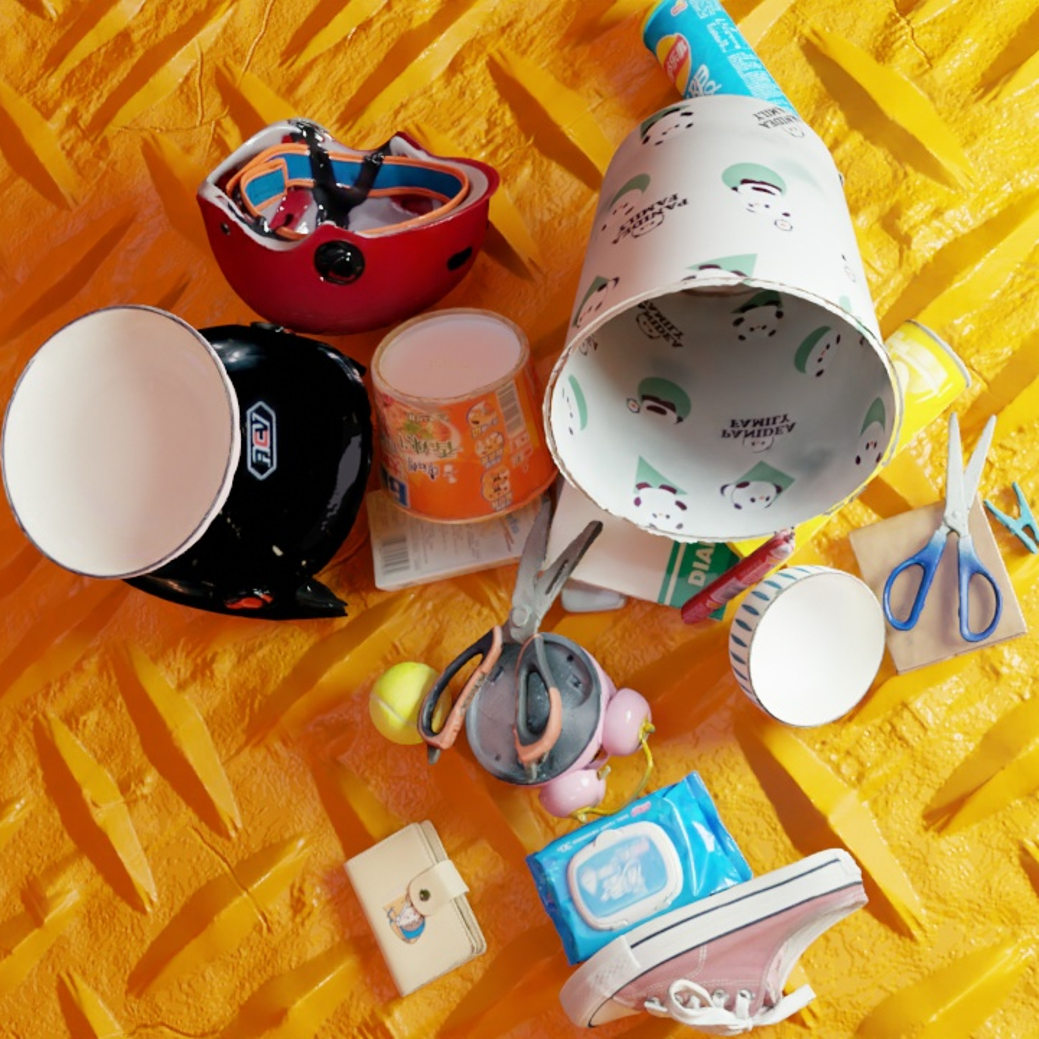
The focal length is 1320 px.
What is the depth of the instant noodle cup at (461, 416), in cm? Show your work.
Edge pixels: (461, 308), (461, 522)
Physical size parallel to the image plane ≈ 16.7 cm
Size in the image = 522 − 308 = 214 px
Depth = focal length × physical size / size in the image = 1320 × 16.7 / 214 = 103.0 cm
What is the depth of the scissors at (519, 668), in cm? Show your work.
Edge pixels: (551, 503), (480, 765)
Physical size parallel to the image plane ≈ 20.6 cm
Size in the image = √((551 − 480)² + (765 − 503)²) = 271 px
Depth = focal length × physical size / size in the image = 1320 × 20.6 / 271 = 100.3 cm
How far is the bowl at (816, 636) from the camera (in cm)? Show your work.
Edge pixels: (804, 565), (804, 728)
Physical size parallel to the image plane ≈ 11.9 cm
Size in the image = 728 − 565 = 163 px
Depth = focal length × physical size / size in the image = 1320 × 11.9 / 163 = 96.4 cm
